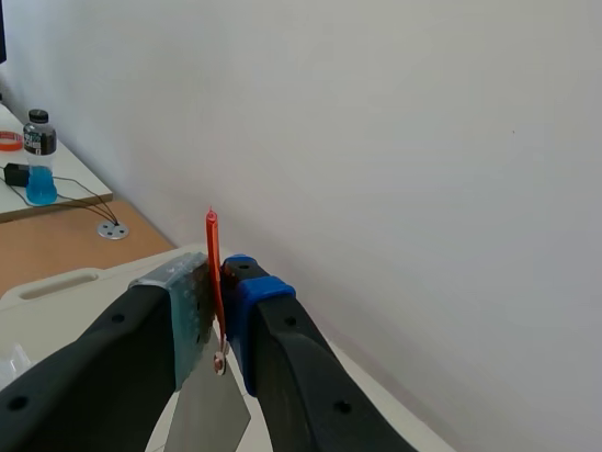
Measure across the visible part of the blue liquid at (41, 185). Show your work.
Physical span ≈ 9.2 cm
Edges: (41, 166), (41, 204)
Span in pixels = 204 - 166 = 38 px
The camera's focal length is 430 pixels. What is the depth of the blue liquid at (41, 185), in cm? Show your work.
Depth = focal length * physical span / span in pixels = 430 * 9.2 / 38 = 104.1 cm
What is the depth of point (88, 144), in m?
1.218
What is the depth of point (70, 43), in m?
1.126
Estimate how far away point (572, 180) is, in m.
0.479
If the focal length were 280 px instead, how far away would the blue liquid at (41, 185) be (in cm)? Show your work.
Depth = focal length * physical span / span in pixels = 280 * 9.2 / 38 = 67.8 cm
